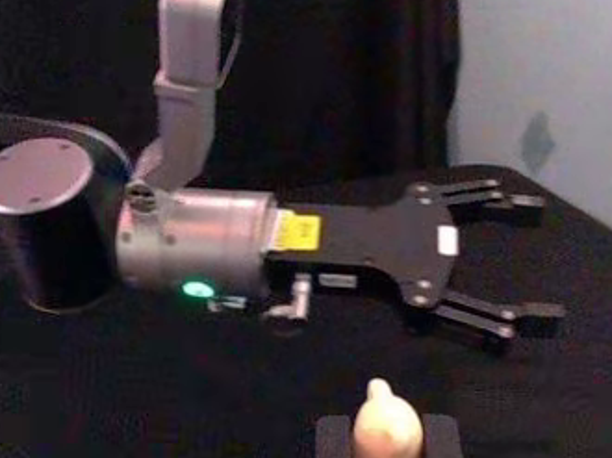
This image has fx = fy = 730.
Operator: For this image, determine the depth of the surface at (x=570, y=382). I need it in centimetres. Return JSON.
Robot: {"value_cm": 47.3}
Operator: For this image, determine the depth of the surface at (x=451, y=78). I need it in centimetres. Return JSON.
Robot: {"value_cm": 99.8}
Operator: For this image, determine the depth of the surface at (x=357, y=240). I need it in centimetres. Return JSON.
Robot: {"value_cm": 37.8}
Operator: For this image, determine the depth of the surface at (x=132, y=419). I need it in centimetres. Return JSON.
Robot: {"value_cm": 47.1}
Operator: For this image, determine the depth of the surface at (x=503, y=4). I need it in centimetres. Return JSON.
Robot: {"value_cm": 83.2}
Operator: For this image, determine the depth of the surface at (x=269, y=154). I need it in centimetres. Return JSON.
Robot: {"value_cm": 100.8}
